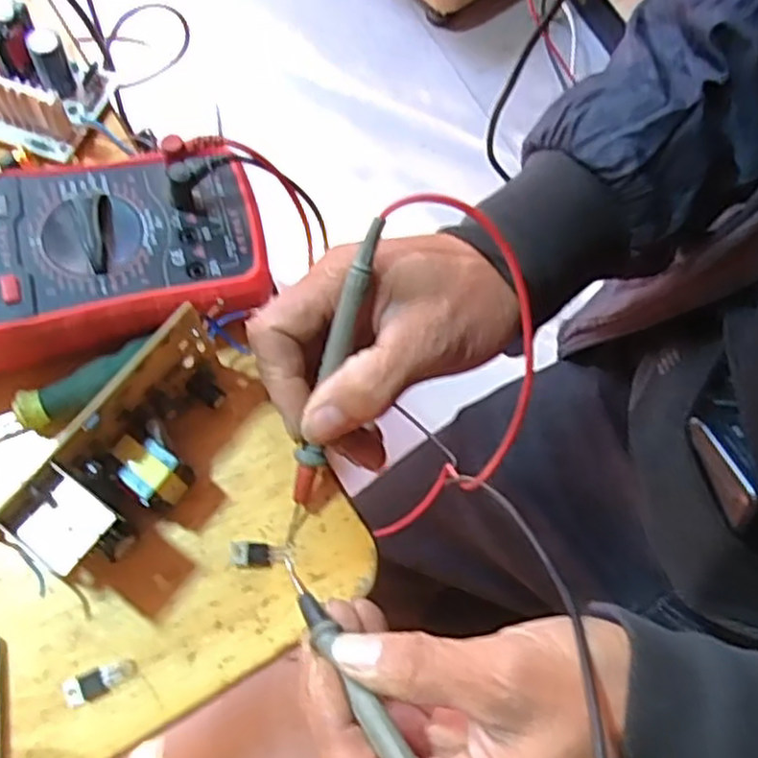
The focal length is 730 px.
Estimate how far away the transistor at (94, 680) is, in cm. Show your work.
Opposite edges: (63, 696), (136, 668)
Actual size ≈ 3.3 cm
Size in pixels = √((136 - 63)² + (696 - 668)²) = 78 px
Depth = focal length · actual size / size in pixels = 730 · 3.3 / 78 = 30.9 cm
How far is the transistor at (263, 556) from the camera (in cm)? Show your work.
Opposite edges: (231, 554), (289, 554)
Actual size ≈ 2.6 cm
Size in pixels = 289 - 231 = 58 px
Depth = focal length · actual size / size in pixels = 730 · 2.6 / 58 = 32.7 cm
